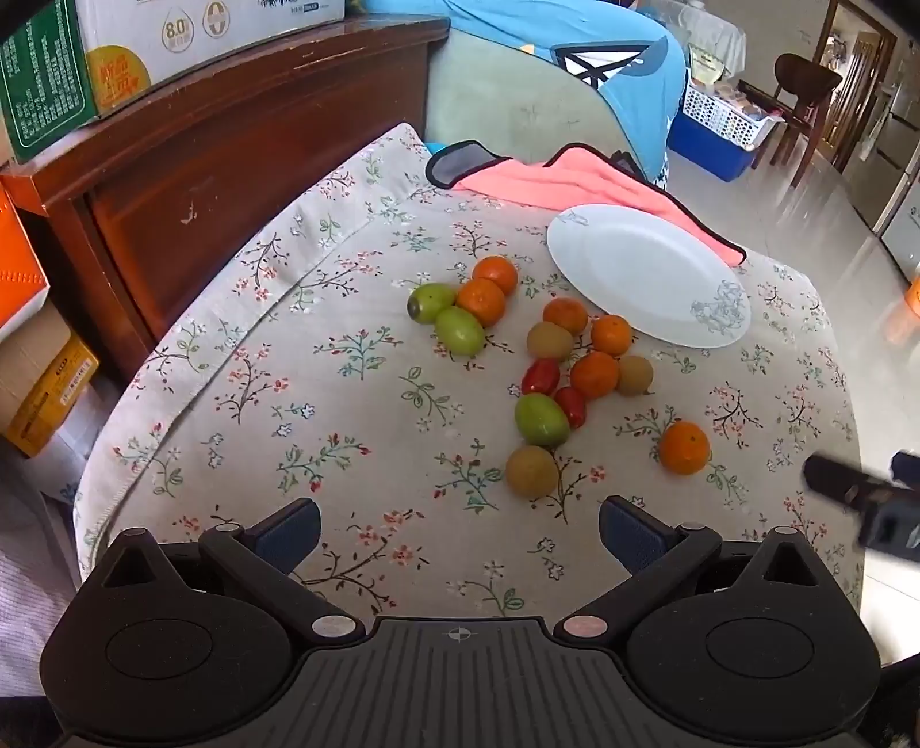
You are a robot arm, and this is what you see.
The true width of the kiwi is 0.028 metres.
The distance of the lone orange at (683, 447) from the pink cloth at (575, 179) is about 0.316 metres.
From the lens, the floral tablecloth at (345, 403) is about 0.257 metres away.
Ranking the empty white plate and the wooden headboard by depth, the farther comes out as the empty white plate.
